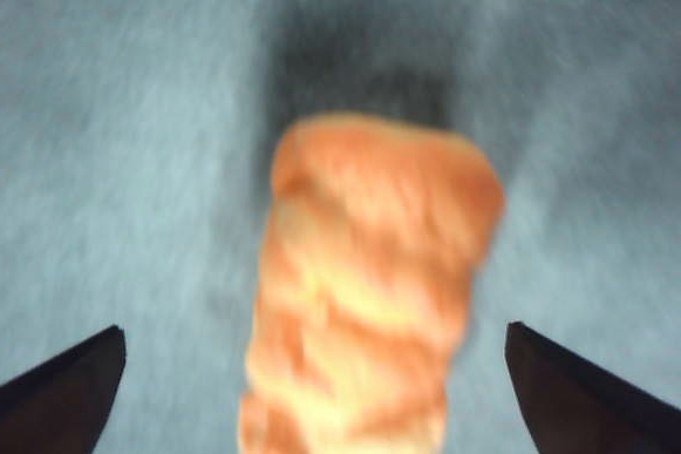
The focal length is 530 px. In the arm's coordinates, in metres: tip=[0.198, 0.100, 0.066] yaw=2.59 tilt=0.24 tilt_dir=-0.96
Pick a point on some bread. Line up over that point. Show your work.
Bread: pixel (367, 304)
Going straight down, the gripper lands at: (321, 337)
Gap right in the image ≈ 0.009 m
Gap up in the image ≈ 0.009 m
Image right, in the arm's axes = (cos(yaw), sin(yaw)) = (cos(2.59), sin(2.59)) = (-0.852, 0.524)
Image up, in the arm's axes = (-sin(yaw), cos(yaw)) = (-0.524, -0.852)
Move = gap right * image right + gap up * image up = 0.009 * (-0.852, 0.524) + 0.009 * (-0.524, -0.852) = (-0.012, -0.003) m
Goal = tip + move = (0.198, 0.100) + (-0.012, -0.003) = (0.186, 0.097) m
Length of the move = sqrt((-0.012)^2 + (-0.003)^2) = 0.012 m
Lined up before moving (within 0.02 m)? 0.012 < 0.02, so yes
